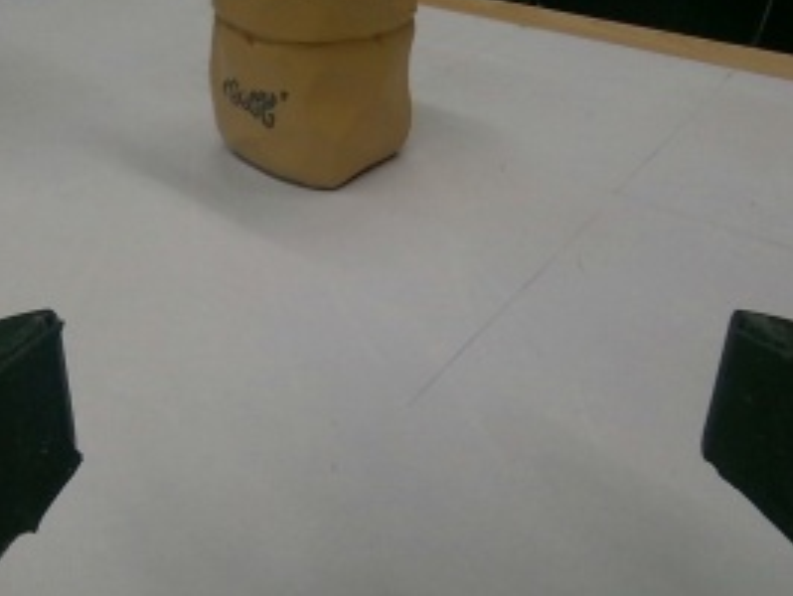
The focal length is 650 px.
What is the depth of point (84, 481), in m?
0.16
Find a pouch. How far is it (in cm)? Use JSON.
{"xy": [314, 61], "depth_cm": 22.4}
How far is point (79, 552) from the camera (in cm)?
14.6
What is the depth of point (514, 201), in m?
0.25
